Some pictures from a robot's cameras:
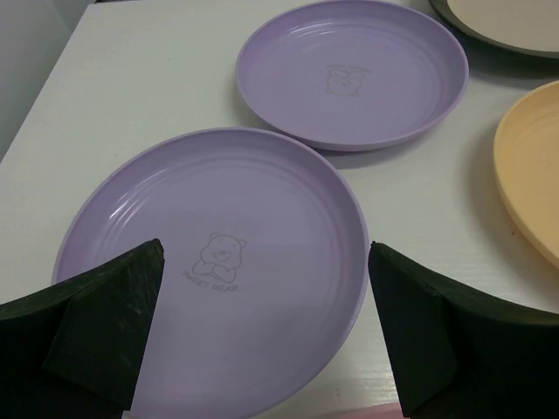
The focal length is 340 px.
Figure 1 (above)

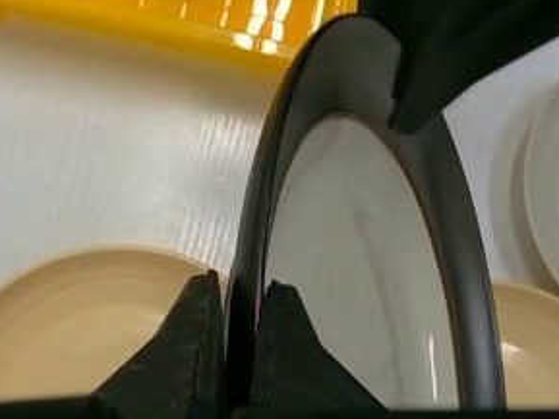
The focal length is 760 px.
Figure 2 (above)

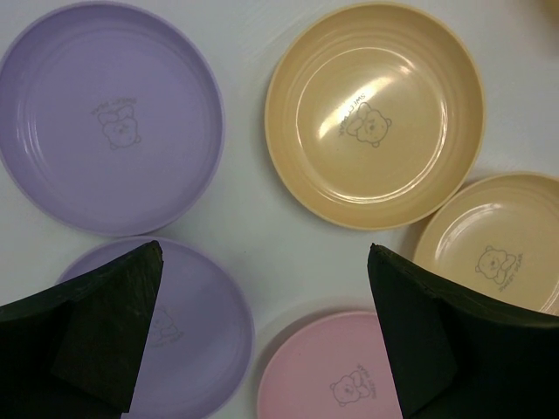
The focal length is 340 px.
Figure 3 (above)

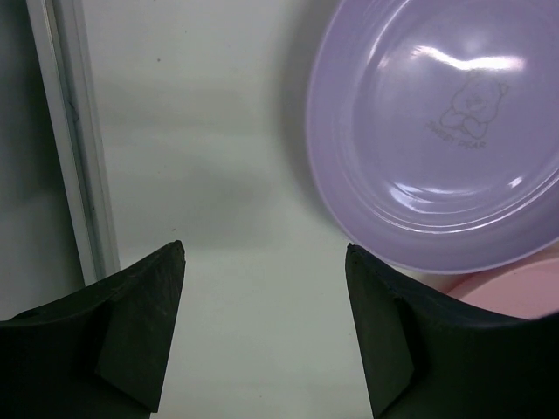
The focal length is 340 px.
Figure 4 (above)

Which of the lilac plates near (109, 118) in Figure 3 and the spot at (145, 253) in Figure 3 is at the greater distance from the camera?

the lilac plates near (109, 118) in Figure 3

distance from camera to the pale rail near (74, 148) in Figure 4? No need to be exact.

20 centimeters

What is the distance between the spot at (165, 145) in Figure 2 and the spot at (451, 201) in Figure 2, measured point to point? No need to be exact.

22 centimeters

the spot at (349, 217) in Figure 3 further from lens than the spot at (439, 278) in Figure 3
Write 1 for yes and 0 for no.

1

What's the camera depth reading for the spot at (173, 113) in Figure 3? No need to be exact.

31 centimeters

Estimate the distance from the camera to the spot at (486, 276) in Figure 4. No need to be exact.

24 centimeters

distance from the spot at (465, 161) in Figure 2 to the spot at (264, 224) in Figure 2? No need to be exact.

34 centimeters

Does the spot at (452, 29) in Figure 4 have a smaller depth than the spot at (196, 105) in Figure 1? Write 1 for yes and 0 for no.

1

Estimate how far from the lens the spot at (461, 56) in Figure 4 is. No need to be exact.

18 centimeters

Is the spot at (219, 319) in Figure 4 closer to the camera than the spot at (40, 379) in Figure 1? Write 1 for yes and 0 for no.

0

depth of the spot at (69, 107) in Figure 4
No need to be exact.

19 centimeters

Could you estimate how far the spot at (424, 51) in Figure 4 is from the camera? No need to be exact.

18 centimeters

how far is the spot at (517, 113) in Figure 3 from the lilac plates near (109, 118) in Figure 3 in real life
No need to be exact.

39 centimeters

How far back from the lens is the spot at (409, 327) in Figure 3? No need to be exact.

10 centimeters

